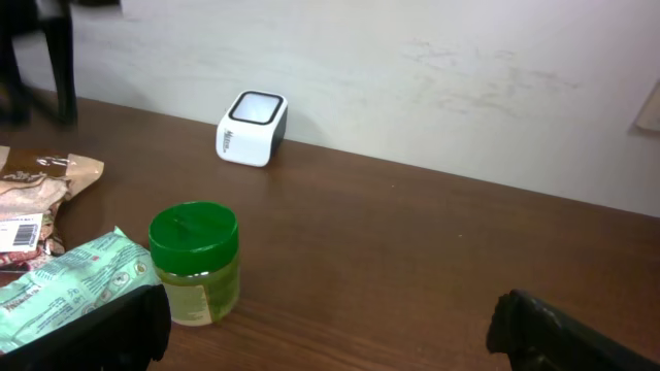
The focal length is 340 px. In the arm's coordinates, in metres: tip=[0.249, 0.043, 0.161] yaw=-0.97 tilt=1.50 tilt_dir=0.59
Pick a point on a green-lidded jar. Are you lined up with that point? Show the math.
Green-lidded jar: at (193, 230)
Where the gripper would land, going straight down: below the picture
Error right in the picture ≈ -0.093 m
Error up in the picture ≈ 0.140 m
Picture right, in the arm's axes = (cos(yaw), sin(yaw)) = (cos(-0.97), sin(-0.97)) = (0.565, -0.825)
Picture up, in the arm's axes = (-sin(yaw), cos(yaw)) = (0.825, 0.565)
Move = error right · picture right + error up · picture up = -0.093 · (0.565, -0.825) + 0.140 · (0.825, 0.565) = (0.063, 0.156) m
New position = tip + move = (0.249, 0.043) + (0.063, 0.156) = (0.312, 0.199) m
Distance to move = √(0.063² + 0.156²) = 0.168 m
Lined up (within 0.02 m)? 0.168 ≥ 0.02, so no
